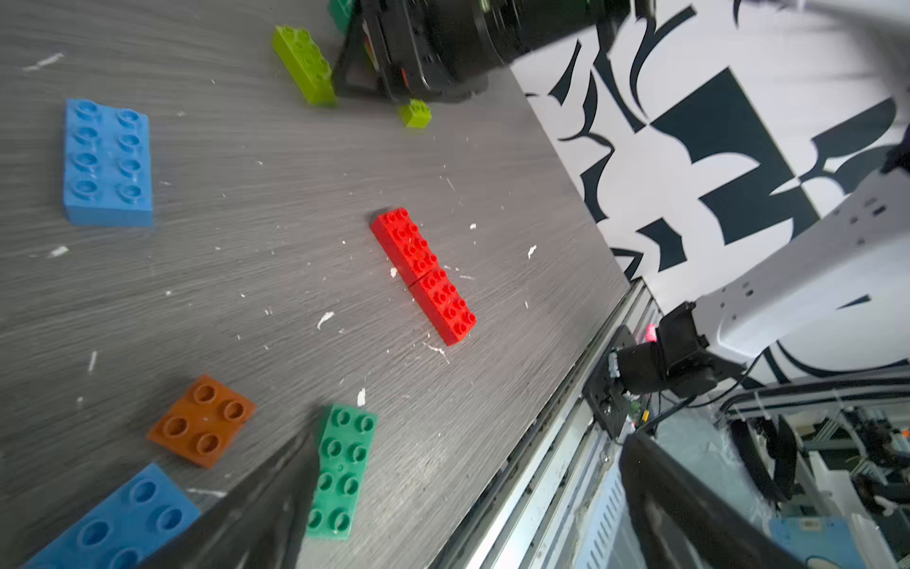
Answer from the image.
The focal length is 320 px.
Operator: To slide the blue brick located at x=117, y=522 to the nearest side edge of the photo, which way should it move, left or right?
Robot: left
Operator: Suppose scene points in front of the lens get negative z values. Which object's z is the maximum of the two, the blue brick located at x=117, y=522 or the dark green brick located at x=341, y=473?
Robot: the blue brick
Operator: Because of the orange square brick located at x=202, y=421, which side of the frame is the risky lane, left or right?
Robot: left
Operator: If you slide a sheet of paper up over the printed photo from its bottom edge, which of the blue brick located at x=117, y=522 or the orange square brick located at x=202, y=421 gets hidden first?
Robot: the blue brick
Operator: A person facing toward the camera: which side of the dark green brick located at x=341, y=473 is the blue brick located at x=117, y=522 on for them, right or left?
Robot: right
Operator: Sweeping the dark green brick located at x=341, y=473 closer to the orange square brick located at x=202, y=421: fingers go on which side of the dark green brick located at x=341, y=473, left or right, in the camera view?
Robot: right
